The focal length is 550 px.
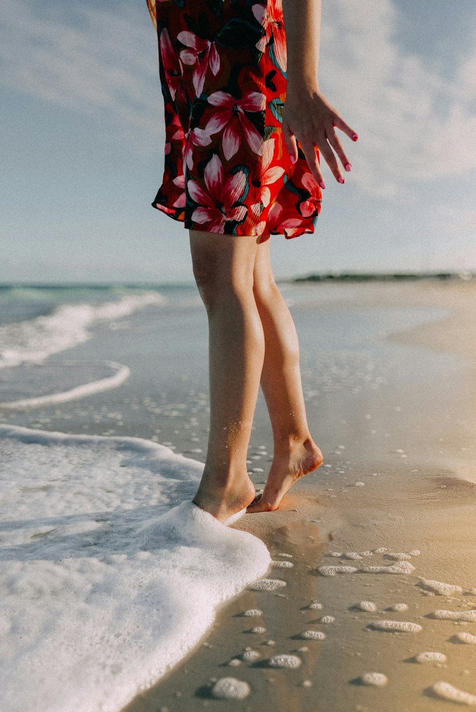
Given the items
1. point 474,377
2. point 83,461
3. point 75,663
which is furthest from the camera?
point 474,377

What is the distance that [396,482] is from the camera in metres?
1.66

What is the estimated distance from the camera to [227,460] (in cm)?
132

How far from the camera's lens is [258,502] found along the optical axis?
1.50 metres

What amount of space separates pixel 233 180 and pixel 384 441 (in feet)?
4.11

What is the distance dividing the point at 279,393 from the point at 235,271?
394 millimetres

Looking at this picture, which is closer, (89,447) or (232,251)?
(232,251)

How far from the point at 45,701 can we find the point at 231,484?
2.12ft

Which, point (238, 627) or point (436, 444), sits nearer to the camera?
point (238, 627)

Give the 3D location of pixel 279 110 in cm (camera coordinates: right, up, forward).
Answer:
(10, 61, 136)

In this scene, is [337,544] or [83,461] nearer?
[337,544]

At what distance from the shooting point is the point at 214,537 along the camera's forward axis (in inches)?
48.8

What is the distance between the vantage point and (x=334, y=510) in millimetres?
1450

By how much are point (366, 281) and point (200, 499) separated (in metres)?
44.8

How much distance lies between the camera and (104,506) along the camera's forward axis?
1.50 meters

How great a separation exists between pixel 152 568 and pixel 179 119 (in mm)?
1211

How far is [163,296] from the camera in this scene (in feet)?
70.6

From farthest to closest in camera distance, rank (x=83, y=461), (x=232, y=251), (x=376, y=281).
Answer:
(x=376, y=281)
(x=83, y=461)
(x=232, y=251)

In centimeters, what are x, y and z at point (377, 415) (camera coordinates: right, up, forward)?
(64, -27, 251)

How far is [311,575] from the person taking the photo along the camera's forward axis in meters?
1.10

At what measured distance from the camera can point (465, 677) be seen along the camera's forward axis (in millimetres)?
766

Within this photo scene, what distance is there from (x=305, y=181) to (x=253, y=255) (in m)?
0.31

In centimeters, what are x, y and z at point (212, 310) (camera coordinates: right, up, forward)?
(-6, 11, 135)
